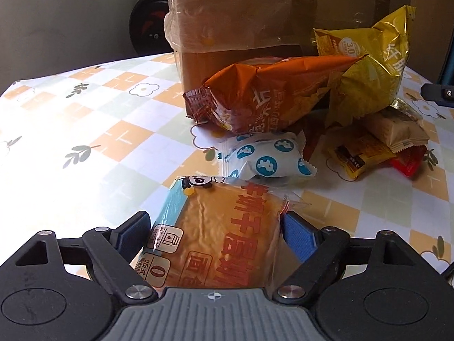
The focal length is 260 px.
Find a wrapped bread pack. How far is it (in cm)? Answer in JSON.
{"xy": [220, 253], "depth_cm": 11.9}
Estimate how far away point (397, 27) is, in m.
0.181
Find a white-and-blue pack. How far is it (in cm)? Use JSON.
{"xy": [269, 159], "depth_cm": 20.1}
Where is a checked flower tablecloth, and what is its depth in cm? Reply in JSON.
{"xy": [64, 135], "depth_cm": 27.7}
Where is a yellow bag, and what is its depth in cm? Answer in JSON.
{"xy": [369, 76], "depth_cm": 19.3}
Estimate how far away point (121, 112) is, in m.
0.311
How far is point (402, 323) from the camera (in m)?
0.039
